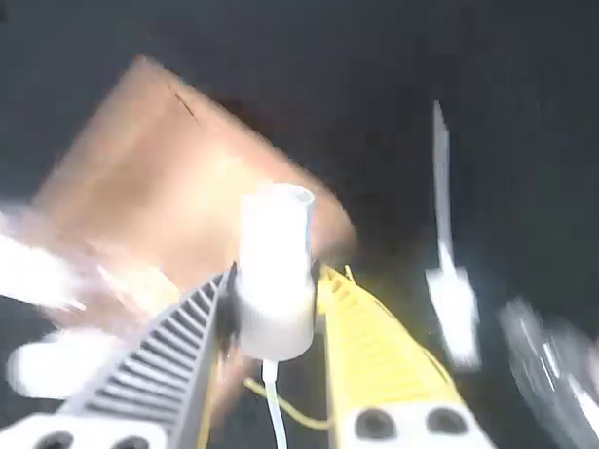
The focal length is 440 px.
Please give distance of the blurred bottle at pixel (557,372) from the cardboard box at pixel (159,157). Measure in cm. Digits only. 30.2
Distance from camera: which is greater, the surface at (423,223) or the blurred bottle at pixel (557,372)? surface at (423,223)
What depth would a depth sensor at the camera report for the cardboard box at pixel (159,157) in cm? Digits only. 34.3
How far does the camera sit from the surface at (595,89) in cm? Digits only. 30.1
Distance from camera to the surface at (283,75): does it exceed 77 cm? No
